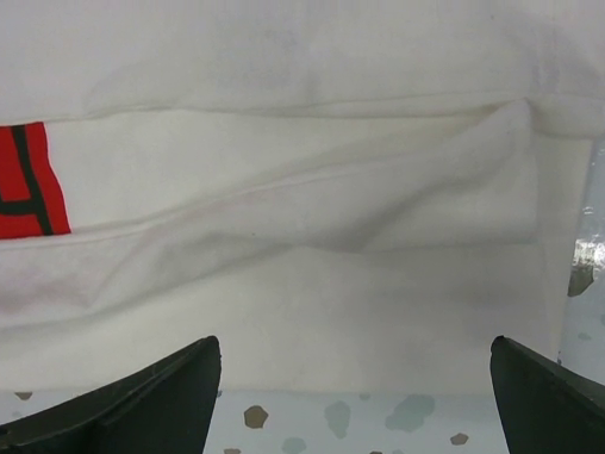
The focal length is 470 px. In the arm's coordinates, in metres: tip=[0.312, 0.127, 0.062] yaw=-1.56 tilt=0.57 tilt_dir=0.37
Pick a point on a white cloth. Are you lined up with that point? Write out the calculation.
White cloth: at (355, 253)
Where the gripper would land: (382, 294)
Error right in the image ≈ -0.012 m
Error up in the image ≈ 0.018 m
Image right, in the arm's axes = (cos(yaw), sin(yaw)) = (cos(-1.56), sin(-1.56)) = (0.011, -1.000)
Image up, in the arm's axes = (-sin(yaw), cos(yaw)) = (1.000, 0.011)
Move = error right * image right + error up * image up = -0.012 * (0.011, -1.000) + 0.018 * (1.000, 0.011) = (0.018, 0.012) m
Goal = tip + move = (0.312, 0.127) + (0.018, 0.012) = (0.330, 0.139) m
Length of the move = sqrt(0.018^2 + 0.012^2) = 0.022 m
Lined up (within 0.02 m)? 0.022 >= 0.02, so no
